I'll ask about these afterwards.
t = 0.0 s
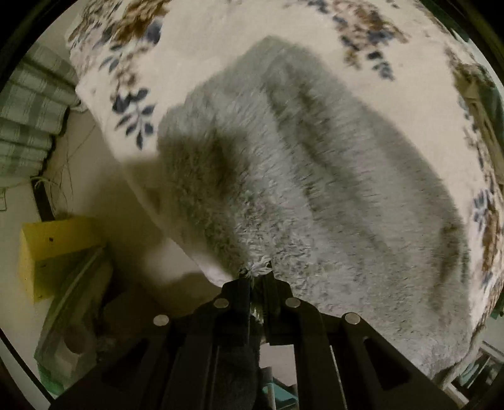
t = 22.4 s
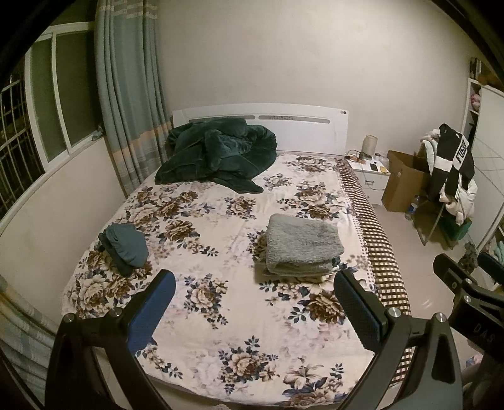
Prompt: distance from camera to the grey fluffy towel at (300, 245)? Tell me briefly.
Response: Approximately 25.8in.

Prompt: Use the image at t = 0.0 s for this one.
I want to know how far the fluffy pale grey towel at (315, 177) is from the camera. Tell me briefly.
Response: It's roughly 6.6in from the lens.

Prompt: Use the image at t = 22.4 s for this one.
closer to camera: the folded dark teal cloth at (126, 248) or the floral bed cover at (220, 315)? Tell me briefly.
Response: the floral bed cover

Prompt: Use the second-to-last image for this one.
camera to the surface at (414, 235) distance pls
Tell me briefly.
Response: It's 6.8in away.

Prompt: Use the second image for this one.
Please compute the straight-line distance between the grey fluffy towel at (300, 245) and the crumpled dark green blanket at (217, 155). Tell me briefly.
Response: Around 32.8in.

